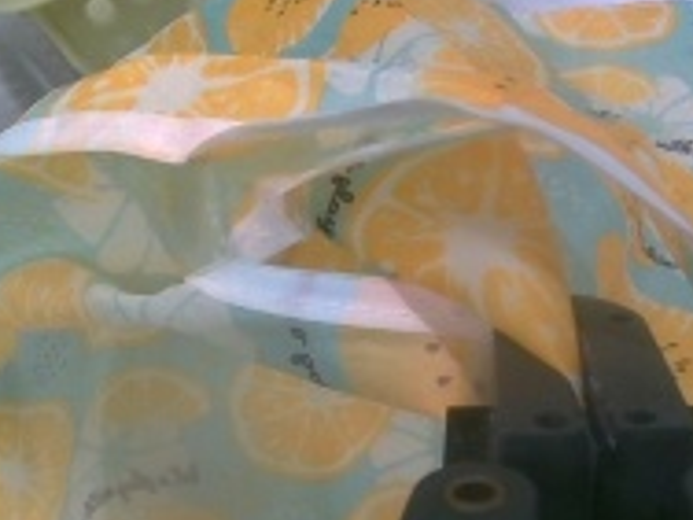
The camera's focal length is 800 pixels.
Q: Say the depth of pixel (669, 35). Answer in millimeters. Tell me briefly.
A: I'd say 255 millimeters.
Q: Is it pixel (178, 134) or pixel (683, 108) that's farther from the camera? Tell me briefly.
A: pixel (683, 108)
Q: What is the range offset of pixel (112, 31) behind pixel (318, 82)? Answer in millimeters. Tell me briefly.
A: About 150 millimeters.
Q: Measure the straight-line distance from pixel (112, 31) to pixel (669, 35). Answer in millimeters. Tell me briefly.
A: That's roughly 182 millimeters.
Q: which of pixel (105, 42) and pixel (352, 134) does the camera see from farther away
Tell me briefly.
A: Pixel (105, 42), I'd say.
